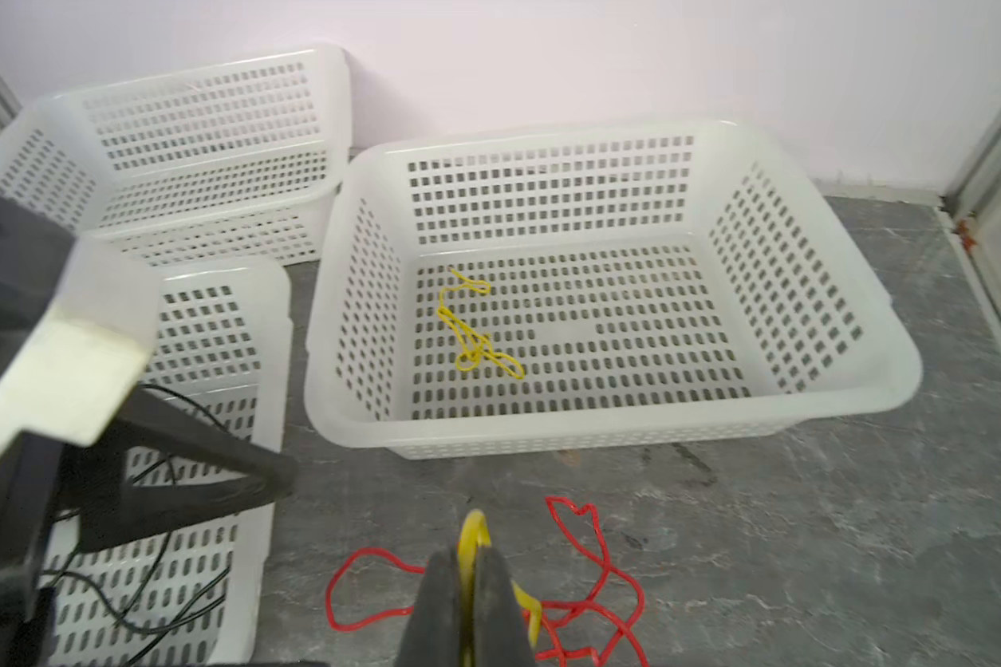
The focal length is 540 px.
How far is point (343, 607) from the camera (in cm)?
33.5
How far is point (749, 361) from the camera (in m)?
0.41
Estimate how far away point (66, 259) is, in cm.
10.5
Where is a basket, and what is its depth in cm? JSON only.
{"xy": [688, 307], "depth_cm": 45.1}
